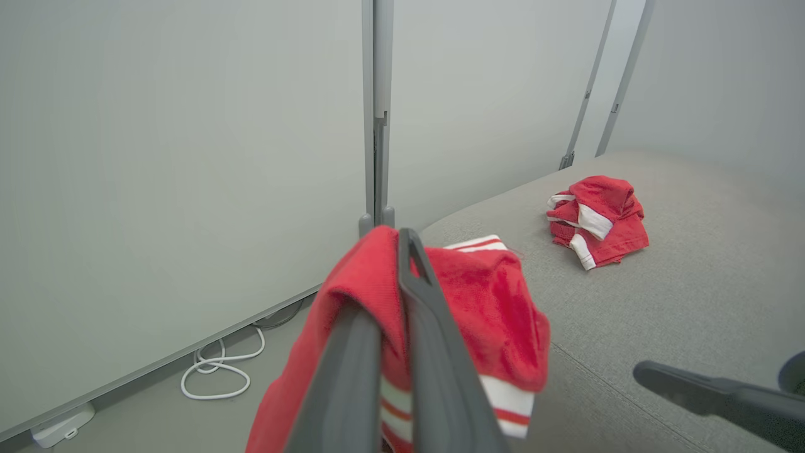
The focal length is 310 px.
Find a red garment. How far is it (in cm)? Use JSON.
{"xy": [596, 209], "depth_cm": 43.8}
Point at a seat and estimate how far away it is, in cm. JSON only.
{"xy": [694, 307], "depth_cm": 37.9}
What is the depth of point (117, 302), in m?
0.516
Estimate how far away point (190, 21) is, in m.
0.430
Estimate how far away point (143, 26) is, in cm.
40.0
